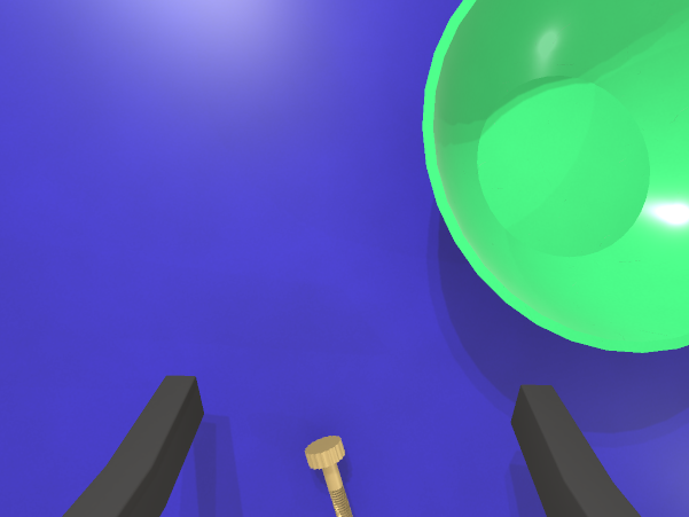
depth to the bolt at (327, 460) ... 127 mm
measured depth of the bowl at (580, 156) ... 151 mm
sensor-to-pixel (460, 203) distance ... 132 mm
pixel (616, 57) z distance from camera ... 149 mm
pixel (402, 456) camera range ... 141 mm
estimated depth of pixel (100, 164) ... 137 mm
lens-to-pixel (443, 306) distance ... 146 mm
